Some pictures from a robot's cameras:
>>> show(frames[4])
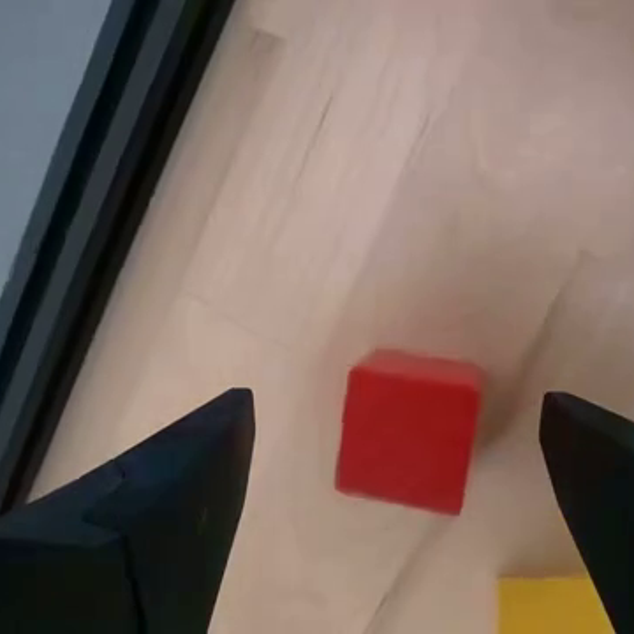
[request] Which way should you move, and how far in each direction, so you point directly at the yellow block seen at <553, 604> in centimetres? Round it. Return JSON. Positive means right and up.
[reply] {"right_cm": 4, "up_cm": -6}
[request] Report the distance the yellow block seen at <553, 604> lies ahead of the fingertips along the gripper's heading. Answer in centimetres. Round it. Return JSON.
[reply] {"result_cm": 1}
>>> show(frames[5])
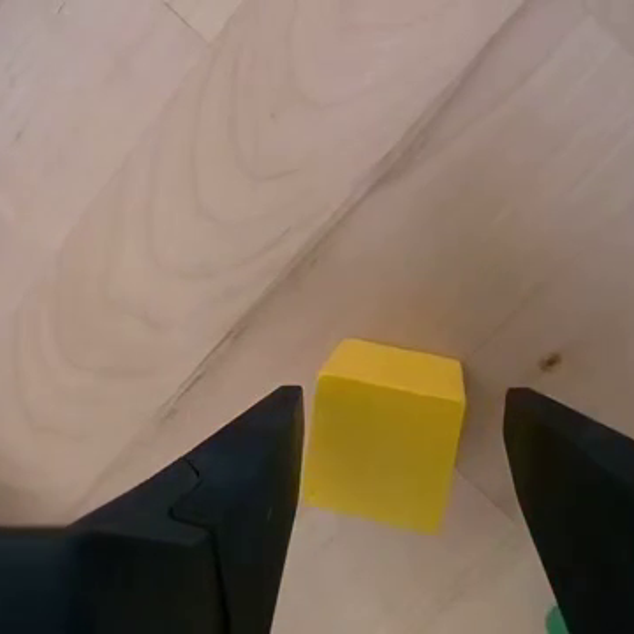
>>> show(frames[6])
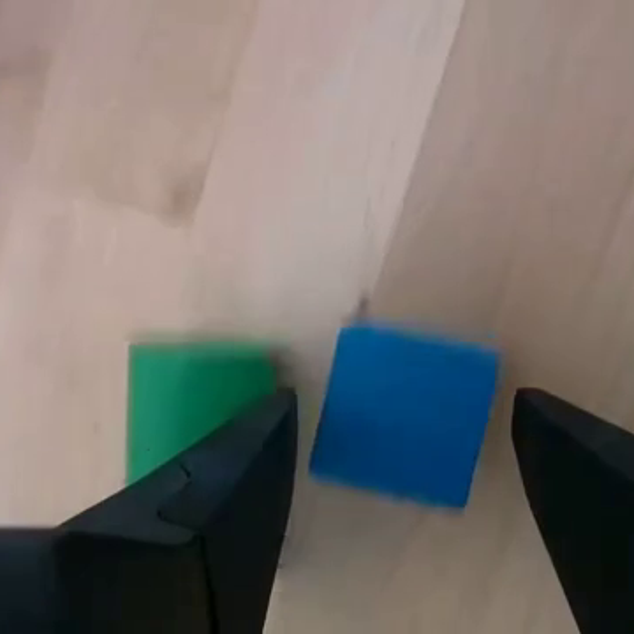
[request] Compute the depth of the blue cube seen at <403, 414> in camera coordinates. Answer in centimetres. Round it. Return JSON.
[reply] {"result_cm": 10}
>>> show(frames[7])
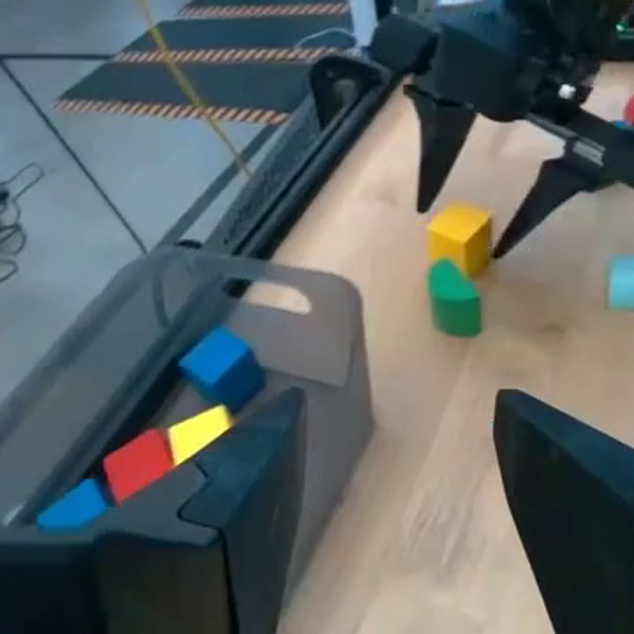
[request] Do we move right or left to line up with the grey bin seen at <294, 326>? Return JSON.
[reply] {"result": "left"}
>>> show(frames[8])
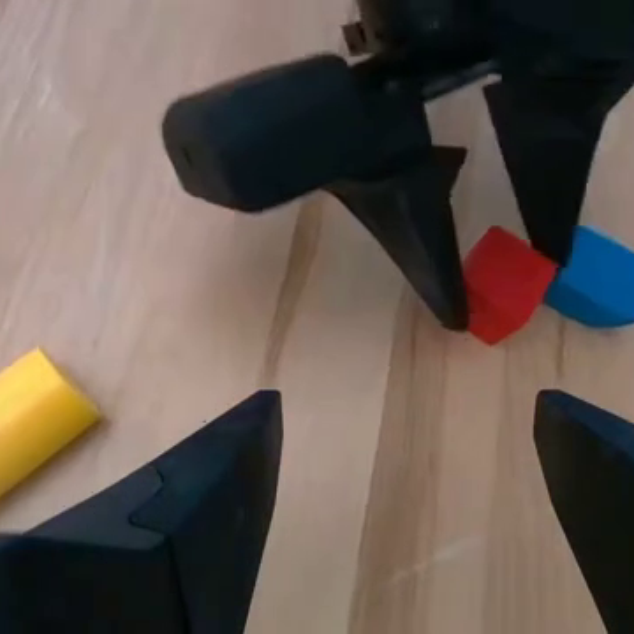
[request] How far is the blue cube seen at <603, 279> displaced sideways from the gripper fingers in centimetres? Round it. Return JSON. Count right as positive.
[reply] {"right_cm": 9}
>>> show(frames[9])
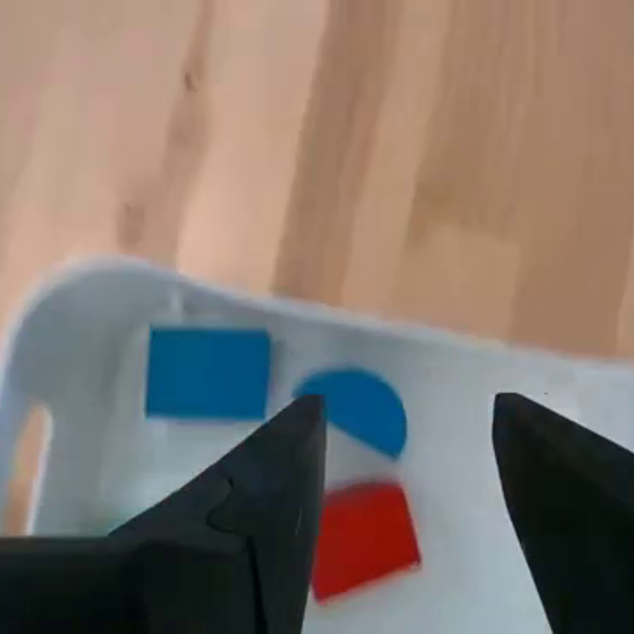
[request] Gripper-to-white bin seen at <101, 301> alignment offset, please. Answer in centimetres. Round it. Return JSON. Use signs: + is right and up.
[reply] {"right_cm": -8, "up_cm": 1}
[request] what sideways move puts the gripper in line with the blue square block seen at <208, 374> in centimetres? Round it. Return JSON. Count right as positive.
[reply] {"right_cm": -6}
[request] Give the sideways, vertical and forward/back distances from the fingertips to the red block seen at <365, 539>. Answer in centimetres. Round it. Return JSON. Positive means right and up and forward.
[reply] {"right_cm": -1, "up_cm": -8, "forward_cm": 7}
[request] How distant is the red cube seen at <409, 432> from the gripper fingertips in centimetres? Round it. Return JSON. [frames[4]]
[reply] {"result_cm": 1}
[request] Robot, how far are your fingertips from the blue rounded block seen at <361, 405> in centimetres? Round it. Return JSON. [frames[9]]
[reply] {"result_cm": 11}
